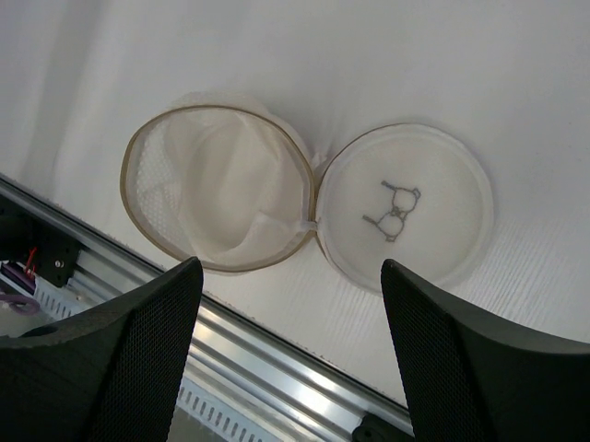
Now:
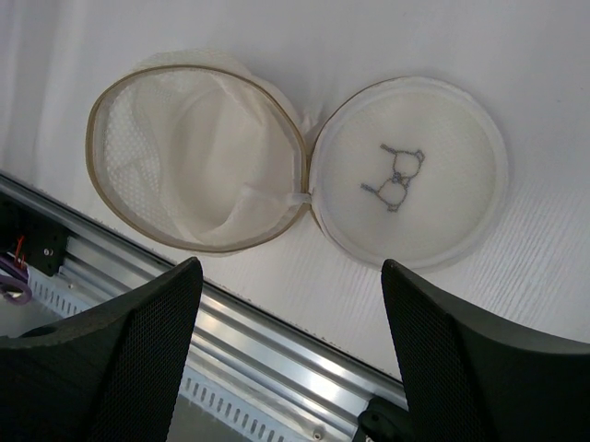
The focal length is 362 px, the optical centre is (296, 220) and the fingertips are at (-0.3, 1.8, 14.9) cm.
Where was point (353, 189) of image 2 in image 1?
[355, 219]
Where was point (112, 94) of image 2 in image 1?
[149, 127]
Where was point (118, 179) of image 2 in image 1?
[144, 200]
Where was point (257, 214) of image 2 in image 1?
[268, 238]
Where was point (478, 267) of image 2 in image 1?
[465, 295]
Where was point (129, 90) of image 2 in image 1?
[163, 124]
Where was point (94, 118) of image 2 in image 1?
[131, 147]
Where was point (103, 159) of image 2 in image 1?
[134, 183]
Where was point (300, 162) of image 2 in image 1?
[308, 193]
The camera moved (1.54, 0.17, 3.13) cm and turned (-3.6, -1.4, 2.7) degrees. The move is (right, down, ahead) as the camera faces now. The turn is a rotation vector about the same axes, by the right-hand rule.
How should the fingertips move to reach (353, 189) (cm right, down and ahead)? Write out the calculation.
Match in image 1: (355, 219)
Lens distortion: small
Without the rotation = (355, 219) rotated by (3.6, 1.4, -2.7) degrees = (364, 193)
Shift in x = 364 - 353 = 11 px
Pixels from centre = 364 - 296 = 68 px
Depth = (focal length · move right - pixels from centre · move ahead) / shift = (362 · 1.54 - 68 · 3.13) / 11 = (557.48 - 212.84) / 11 = 344.64 / 11 = 31.3 cm
Right of the camera = (x - centre x) · depth / focal length = (353 - 296) · 31.3 / 362 = 4.9 cm
Down from the camera = (y - centre y) · depth / focal length = (189 - 220) · 31.3 / 362 = -2.7 cm
Offset = (right, down, depth) - fingertips = (4.9, -2.7, 31.3) - (-0.3, 1.8, 14.9) = (5.2, -4.5, 16.4) cm
Between the fingers? no
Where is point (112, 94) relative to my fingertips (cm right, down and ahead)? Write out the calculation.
Match in image 1: (149, 127)
Lens distortion: small
Without the rotation = (149, 127) rotated by (3.6, 1.4, -2.7) degrees = (152, 110)
Shift in x = 152 - 112 = 40 px
Pixels from centre = 152 - 296 = -144 px
Depth = (focal length · move right - pixels from centre · move ahead) / shift = (362 · 1.54 - (-144) · 3.13) / 40 = (557.48 - (-450.72)) / 40 = 1008.2 / 40 = 25.2 cm
Right of the camera ≈ -13.0 cm
Down from the camera ≈ -8.9 cm
Offset = (right, down, depth) - fingertips = (-13.0, -8.9, 25.2) - (-0.3, 1.8, 14.9) = (-12.7, -10.7, 10.3) cm
Between the fingers? no
